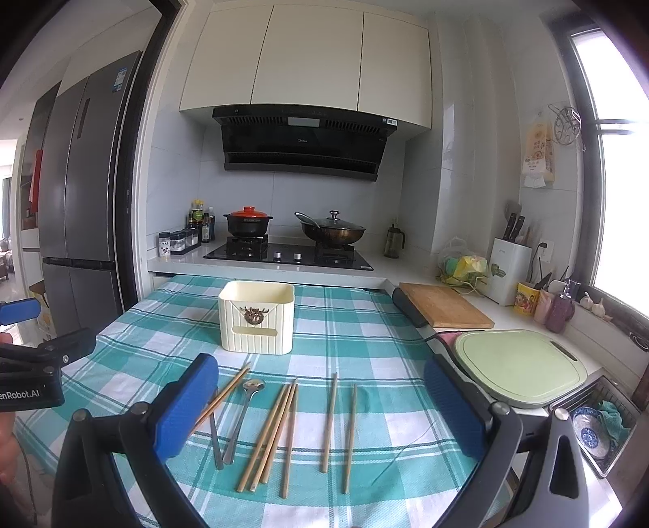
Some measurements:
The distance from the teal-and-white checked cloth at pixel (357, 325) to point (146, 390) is 56.1 centimetres.
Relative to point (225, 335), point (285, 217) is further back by 95.4 centimetres.
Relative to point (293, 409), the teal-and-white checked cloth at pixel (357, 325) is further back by 32.2 centimetres.
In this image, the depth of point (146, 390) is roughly 34.4 centimetres.
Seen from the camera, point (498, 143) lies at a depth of 73.7 centimetres.
